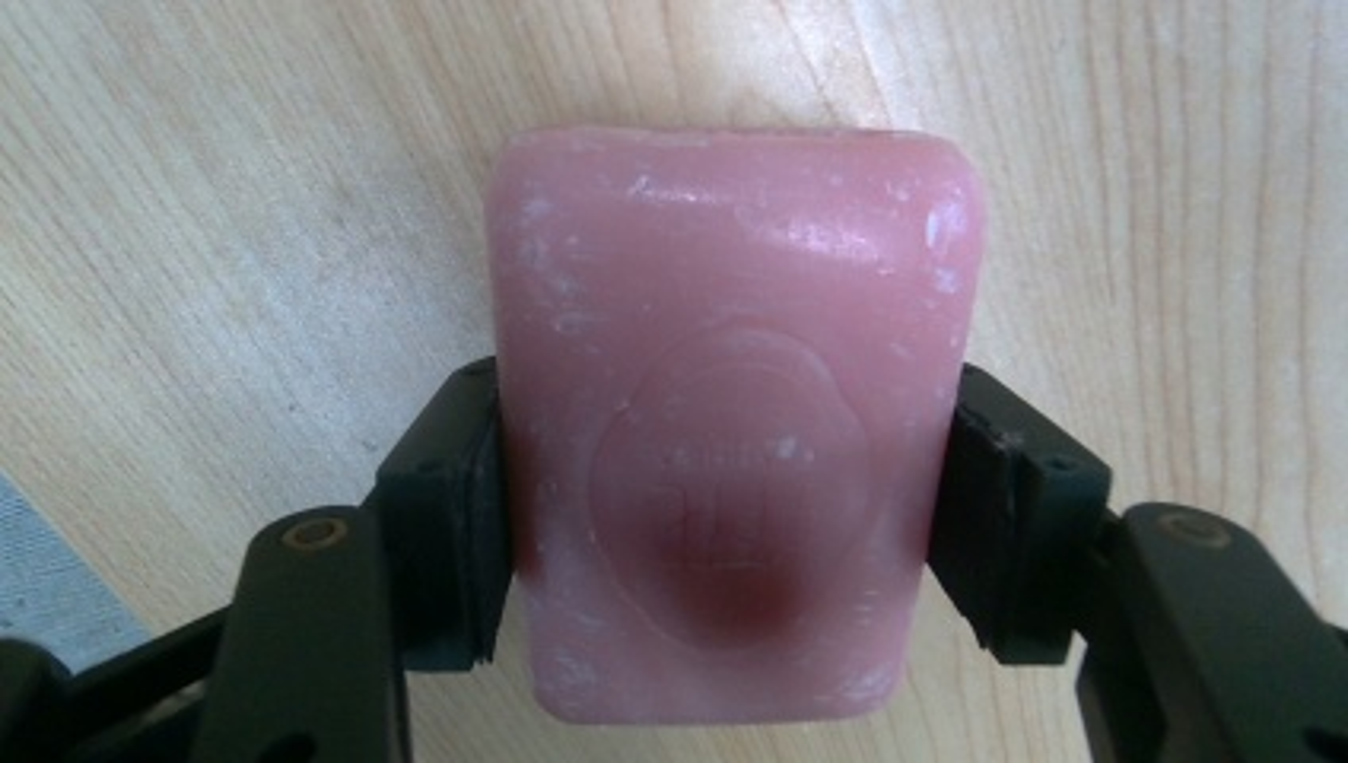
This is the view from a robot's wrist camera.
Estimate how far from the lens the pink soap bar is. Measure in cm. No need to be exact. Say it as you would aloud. Six centimetres
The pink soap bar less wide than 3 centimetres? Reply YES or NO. NO
